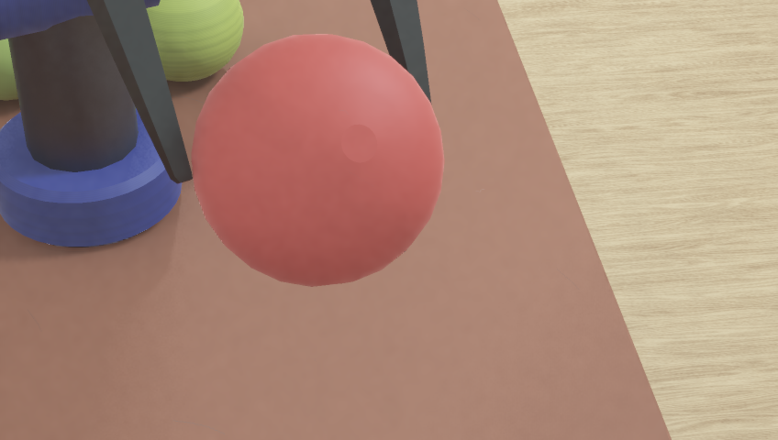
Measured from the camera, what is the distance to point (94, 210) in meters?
0.67

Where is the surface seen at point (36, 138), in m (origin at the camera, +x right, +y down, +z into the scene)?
(-0.171, -0.039, 0.676)

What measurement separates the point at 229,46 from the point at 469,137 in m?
0.14

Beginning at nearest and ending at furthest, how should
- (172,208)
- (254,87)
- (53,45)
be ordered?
1. (254,87)
2. (53,45)
3. (172,208)

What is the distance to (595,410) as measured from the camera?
611 mm

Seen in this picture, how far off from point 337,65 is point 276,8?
1.720 ft

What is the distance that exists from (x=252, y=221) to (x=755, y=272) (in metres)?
1.48

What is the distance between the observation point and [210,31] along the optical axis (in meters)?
0.77

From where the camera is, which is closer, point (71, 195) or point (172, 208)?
point (71, 195)

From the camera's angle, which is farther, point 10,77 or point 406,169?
point 10,77

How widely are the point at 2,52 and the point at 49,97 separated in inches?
4.11

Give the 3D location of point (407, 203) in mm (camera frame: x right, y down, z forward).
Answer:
(5, -4, 366)

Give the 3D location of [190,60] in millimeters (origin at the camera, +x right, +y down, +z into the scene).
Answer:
(-110, -88, 775)

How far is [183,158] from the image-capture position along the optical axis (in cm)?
37.4

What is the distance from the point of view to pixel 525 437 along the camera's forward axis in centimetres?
59.8

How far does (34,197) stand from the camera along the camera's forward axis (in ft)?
2.20

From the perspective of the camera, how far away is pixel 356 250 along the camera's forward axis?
365mm

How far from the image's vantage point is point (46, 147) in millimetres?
674

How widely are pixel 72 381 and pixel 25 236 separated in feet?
0.34

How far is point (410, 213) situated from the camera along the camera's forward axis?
0.37m

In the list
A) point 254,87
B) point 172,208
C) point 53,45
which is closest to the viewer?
point 254,87

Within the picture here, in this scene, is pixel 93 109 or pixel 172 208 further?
pixel 172 208
